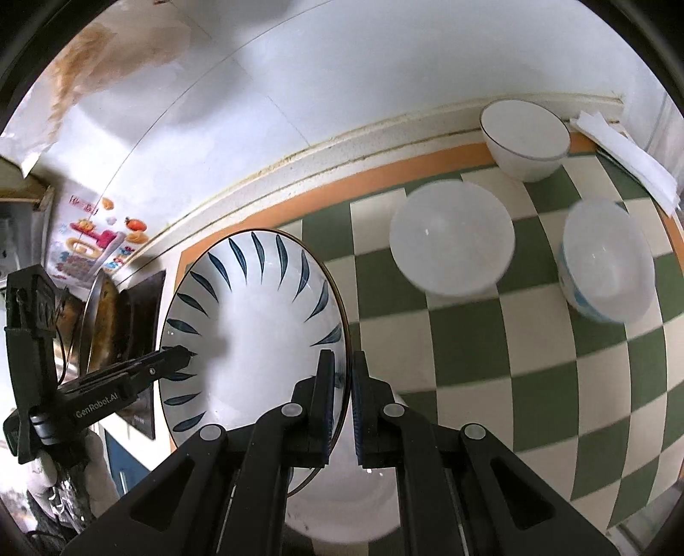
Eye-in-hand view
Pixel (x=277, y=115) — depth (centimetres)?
28.8 centimetres from the camera.
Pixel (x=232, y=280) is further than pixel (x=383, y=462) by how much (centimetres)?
Depth difference is 12.4 centimetres.
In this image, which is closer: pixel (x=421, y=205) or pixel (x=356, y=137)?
That would be pixel (x=421, y=205).
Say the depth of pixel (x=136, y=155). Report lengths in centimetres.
The camera is 29.4 centimetres from pixel (x=136, y=155).
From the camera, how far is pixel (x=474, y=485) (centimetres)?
Maybe 4.7 centimetres.
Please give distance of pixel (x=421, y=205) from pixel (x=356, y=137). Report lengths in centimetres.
It comes to 15.9 centimetres.
